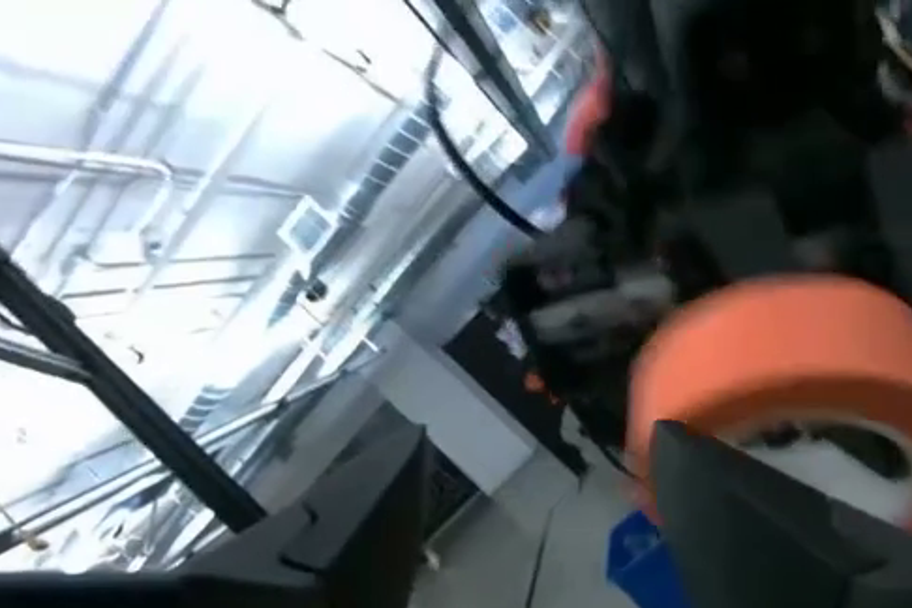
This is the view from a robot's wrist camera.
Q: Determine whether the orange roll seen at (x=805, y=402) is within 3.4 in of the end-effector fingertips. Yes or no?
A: yes
